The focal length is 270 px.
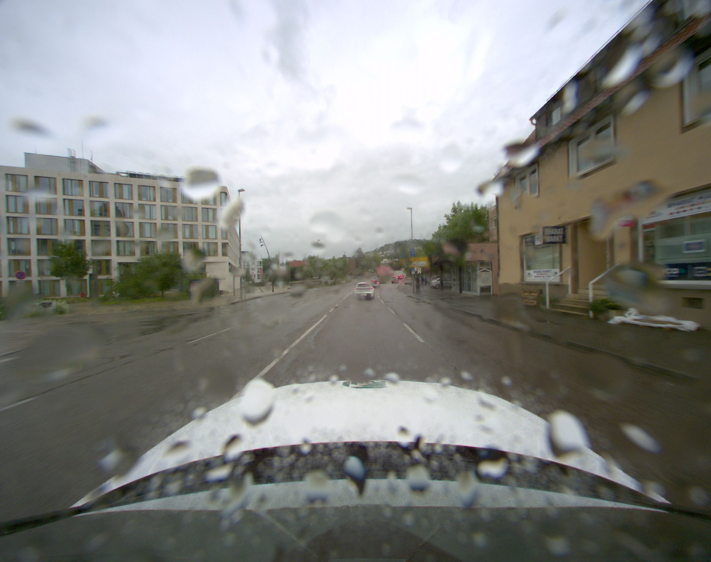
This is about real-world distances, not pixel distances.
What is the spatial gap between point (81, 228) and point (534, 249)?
6369 cm

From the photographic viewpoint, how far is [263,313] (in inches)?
559

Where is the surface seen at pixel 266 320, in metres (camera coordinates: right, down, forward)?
(-4.00, 1.72, 11.34)

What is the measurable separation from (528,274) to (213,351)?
14.0 metres

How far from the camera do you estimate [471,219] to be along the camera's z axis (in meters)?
33.8

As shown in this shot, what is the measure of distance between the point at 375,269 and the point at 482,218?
15.9 metres

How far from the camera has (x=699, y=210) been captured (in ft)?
21.4

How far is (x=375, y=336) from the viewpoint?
7246 mm

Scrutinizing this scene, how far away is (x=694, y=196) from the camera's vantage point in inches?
259

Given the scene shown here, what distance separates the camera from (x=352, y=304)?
1781 cm

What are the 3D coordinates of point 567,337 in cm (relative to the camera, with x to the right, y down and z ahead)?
(495, 138, 637)

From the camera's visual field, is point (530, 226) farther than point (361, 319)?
Yes

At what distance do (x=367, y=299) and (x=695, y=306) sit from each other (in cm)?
1695

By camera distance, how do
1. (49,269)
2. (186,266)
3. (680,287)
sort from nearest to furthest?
(680,287)
(186,266)
(49,269)

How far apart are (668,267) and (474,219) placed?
28.1 meters

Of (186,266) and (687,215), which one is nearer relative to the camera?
(687,215)

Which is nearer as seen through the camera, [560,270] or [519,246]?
[560,270]

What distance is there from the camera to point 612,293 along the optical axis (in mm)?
8669

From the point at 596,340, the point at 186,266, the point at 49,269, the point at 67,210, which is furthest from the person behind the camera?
the point at 67,210

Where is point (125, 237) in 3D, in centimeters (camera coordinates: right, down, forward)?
(-4075, -719, 4621)

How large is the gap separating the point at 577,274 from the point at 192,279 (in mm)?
41054

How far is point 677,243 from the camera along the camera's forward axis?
724 centimetres

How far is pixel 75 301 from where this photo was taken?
123 ft
